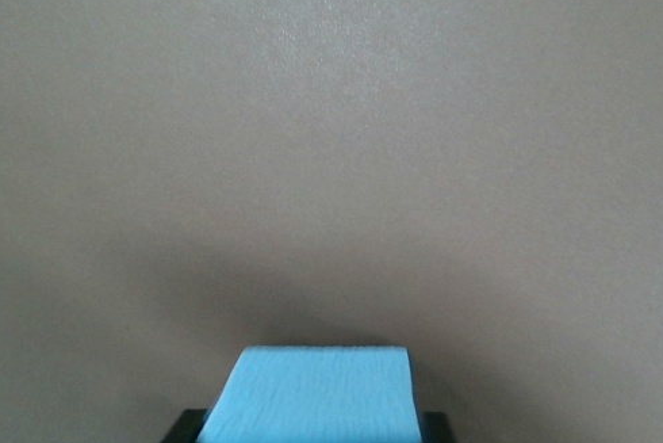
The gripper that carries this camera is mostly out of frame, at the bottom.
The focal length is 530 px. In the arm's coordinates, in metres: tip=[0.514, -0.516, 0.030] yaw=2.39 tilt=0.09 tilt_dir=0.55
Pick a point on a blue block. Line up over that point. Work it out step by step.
Blue block: at (313, 400)
Spot straight below the gripper: (315, 434)
Offset right in the image ≈ 0.001 m
Offset up in the image ≈ 0.018 m
Image right, in the arm's axes = (cos(yaw), sin(yaw)) = (cos(2.39), sin(2.39)) = (-0.731, 0.683)
Image up, in the arm's axes = (-sin(yaw), cos(yaw)) = (-0.683, -0.731)
Move = offset right × image right + offset up × image up = 0.001 × (-0.731, 0.683) + 0.018 × (-0.683, -0.731) = (-0.013, -0.012) m
New position = tip + move = (0.514, -0.516) + (-0.013, -0.012) = (0.501, -0.528) m
Length of the move = √((-0.013)² + (-0.012)²) = 0.018 m
Lined up to begin with (within 0.02 m)? 0.018 < 0.02, so yes
